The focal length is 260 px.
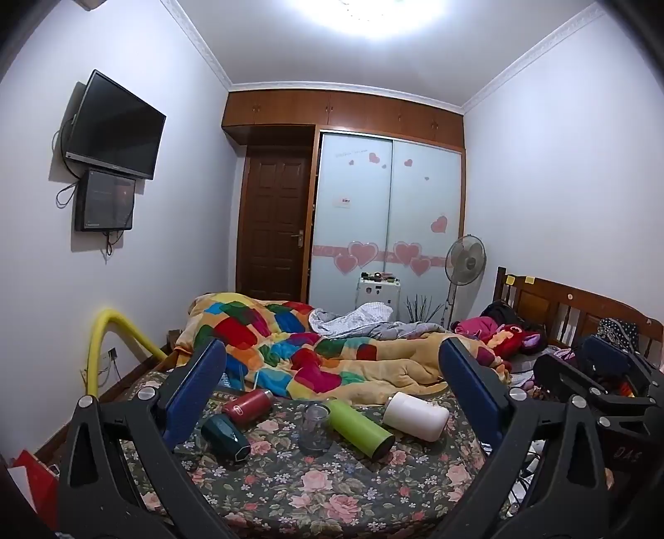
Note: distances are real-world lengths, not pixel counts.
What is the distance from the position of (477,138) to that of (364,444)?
104.01 inches

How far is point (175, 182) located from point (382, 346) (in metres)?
1.832

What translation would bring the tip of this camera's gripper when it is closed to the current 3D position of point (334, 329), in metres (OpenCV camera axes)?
(0.009, 0.270, 1.101)

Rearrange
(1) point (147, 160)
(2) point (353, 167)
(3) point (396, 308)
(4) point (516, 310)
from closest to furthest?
1. (1) point (147, 160)
2. (4) point (516, 310)
3. (3) point (396, 308)
4. (2) point (353, 167)

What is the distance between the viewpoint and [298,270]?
9.961 feet

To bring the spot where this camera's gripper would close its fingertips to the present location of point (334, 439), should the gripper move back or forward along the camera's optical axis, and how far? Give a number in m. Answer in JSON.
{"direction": "forward", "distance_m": 0.324}

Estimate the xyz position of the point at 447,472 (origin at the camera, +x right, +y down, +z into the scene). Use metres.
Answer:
(0.227, 0.403, 0.342)

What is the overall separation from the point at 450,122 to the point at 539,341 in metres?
2.335

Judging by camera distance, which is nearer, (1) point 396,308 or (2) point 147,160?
(2) point 147,160

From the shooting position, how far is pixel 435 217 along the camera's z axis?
2375mm

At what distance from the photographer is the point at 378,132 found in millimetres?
2228

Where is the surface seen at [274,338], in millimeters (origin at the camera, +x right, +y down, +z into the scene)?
(-264, 325, 1124)

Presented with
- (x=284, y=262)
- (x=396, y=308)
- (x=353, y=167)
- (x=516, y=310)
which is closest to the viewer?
(x=516, y=310)

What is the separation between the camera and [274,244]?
300.6cm

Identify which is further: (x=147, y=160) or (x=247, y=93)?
(x=247, y=93)

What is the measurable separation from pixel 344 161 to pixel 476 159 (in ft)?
4.341

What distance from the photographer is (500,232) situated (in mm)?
1724

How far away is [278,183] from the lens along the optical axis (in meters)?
2.926

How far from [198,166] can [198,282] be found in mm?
1100

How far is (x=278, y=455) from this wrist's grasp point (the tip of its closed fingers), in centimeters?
44.2

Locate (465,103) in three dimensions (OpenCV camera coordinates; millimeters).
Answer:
(1413, -1735, 2020)

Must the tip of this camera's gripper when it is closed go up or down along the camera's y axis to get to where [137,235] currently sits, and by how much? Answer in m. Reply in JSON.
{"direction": "up", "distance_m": 0.238}

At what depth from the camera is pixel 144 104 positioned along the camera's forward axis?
0.933m

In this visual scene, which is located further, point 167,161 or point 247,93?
point 247,93

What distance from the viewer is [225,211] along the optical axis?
2.758 meters

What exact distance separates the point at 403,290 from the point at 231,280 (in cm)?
207.8

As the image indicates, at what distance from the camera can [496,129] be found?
5.327 ft
